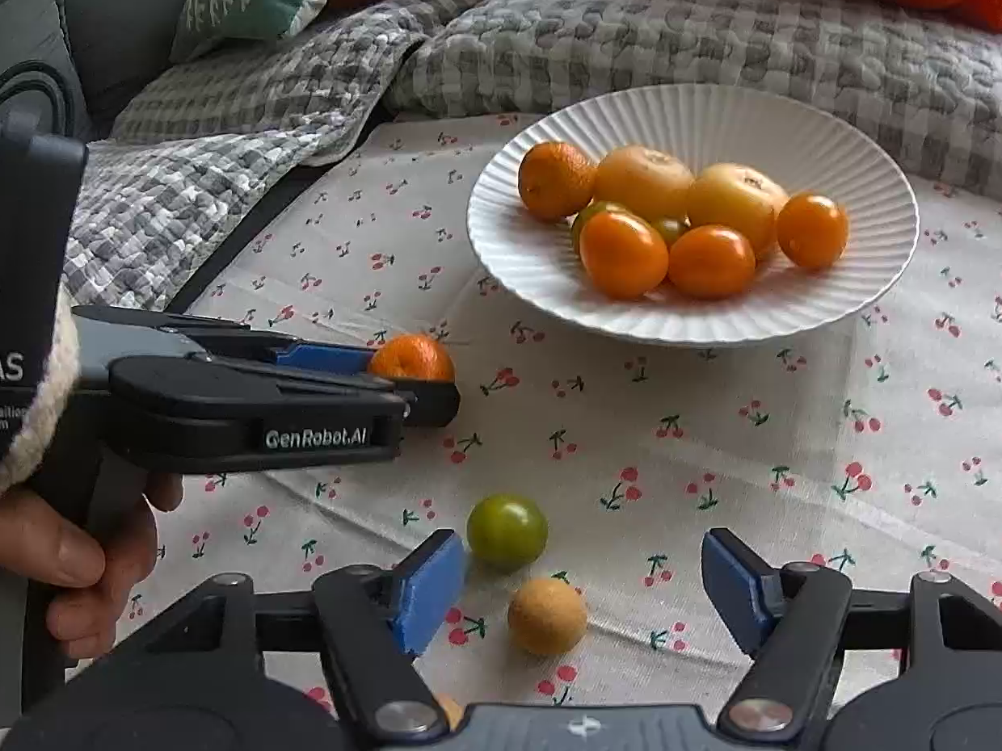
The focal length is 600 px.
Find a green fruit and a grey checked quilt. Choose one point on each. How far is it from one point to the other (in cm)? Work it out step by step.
Green fruit: pixel (507, 529), depth ~ 19.7 cm
Grey checked quilt: pixel (970, 110), depth ~ 28.2 cm
Offset across the image ~ 34.7 cm
Depth offset = 28.2 - 19.7 = 8.5 cm
Distance = sqrt(offset across the image**2 + depth offset**2) = sqrt(34.7**2 + 8.5**2) = 35.7 cm
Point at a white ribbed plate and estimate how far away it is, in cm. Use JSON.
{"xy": [799, 146], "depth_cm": 29.2}
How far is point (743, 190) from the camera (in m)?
0.246
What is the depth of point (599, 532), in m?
0.214
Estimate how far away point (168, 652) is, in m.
0.064
